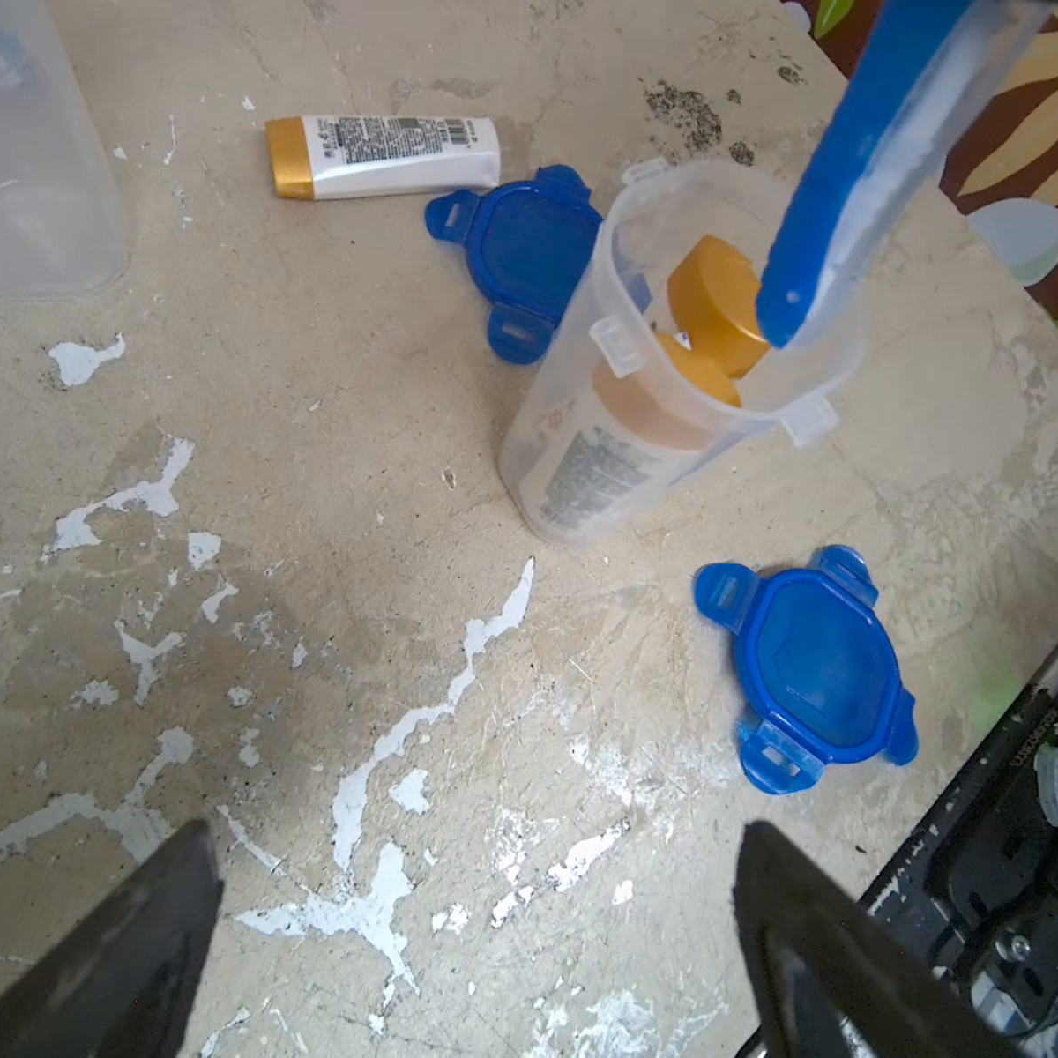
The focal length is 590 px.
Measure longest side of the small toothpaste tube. Roughly 0.116 m
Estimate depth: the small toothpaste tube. Roughly 0.292 m
